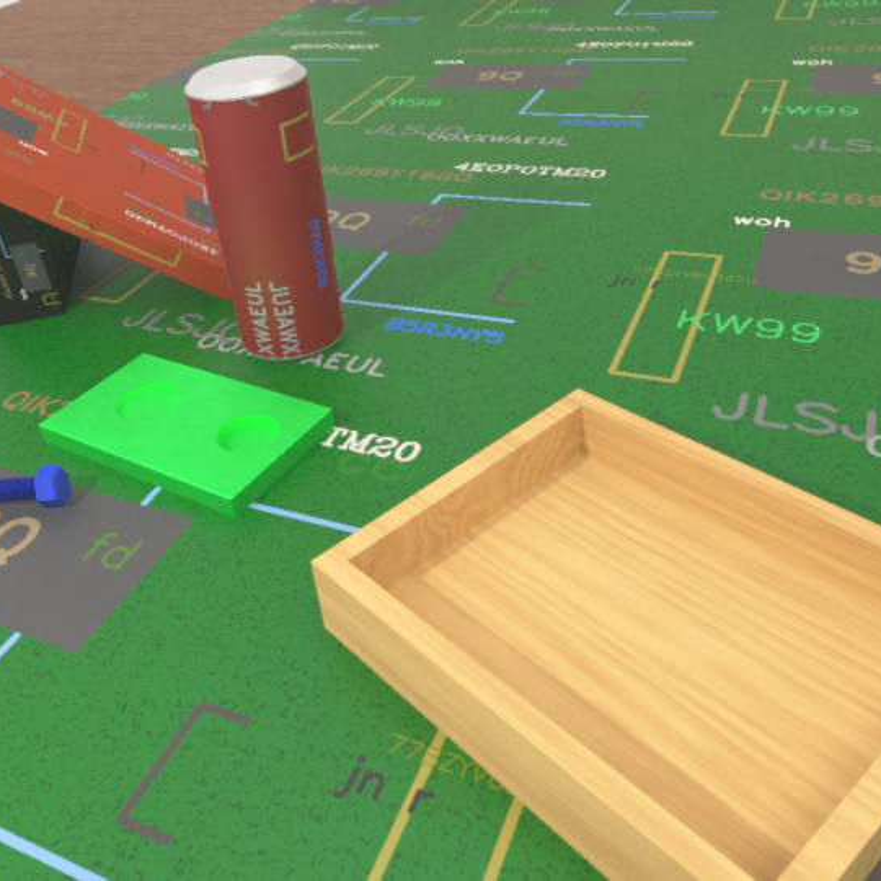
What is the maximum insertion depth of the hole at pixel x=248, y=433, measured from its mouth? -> 5 mm
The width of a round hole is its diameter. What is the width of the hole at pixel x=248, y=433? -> 27 mm
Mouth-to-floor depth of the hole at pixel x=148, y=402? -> 3 mm
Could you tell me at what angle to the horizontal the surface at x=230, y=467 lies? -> 0°
